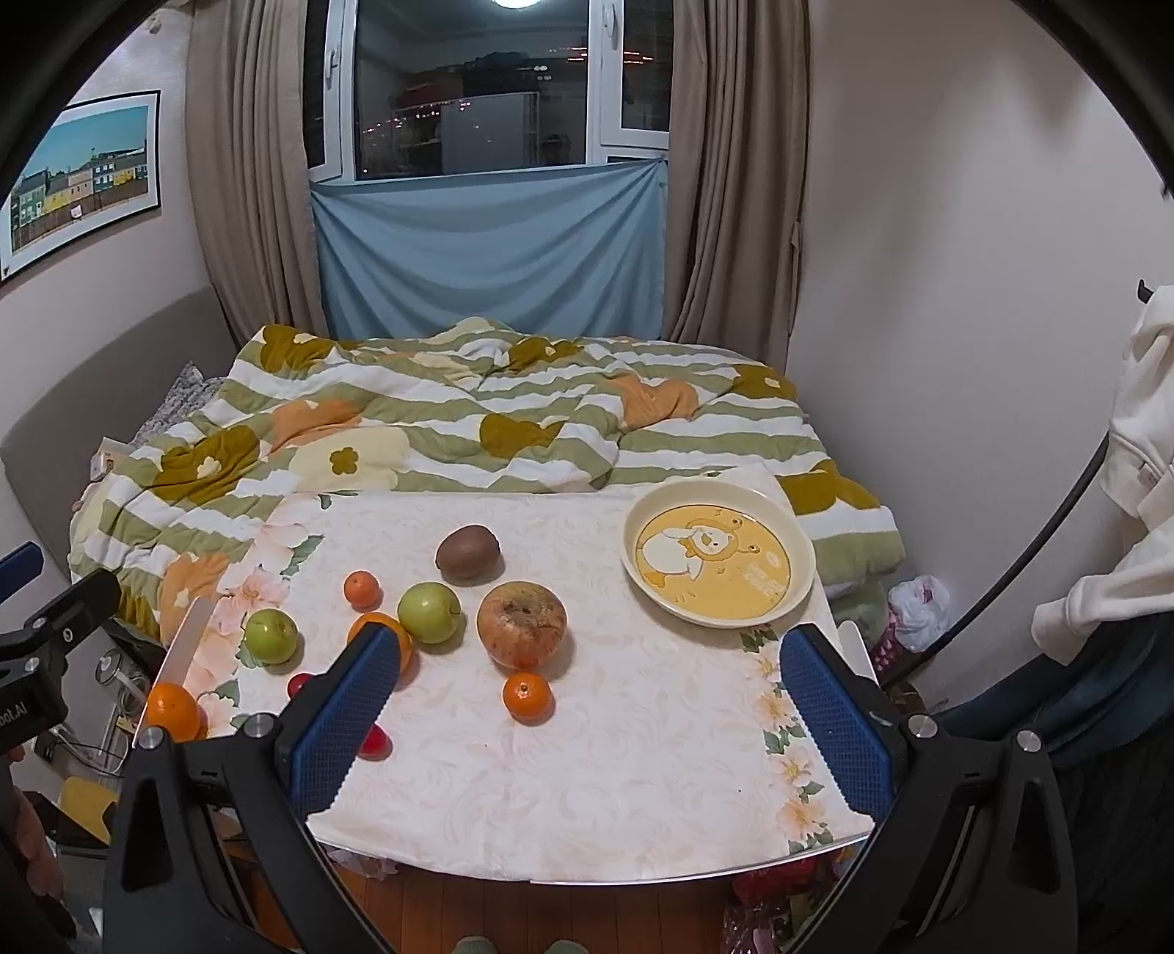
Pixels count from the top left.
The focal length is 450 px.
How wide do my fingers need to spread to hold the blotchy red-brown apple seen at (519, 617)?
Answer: roughly 6.7 cm
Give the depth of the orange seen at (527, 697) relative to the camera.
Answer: roughly 30.8 cm
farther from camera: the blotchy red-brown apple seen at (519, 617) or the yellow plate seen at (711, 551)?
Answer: the yellow plate
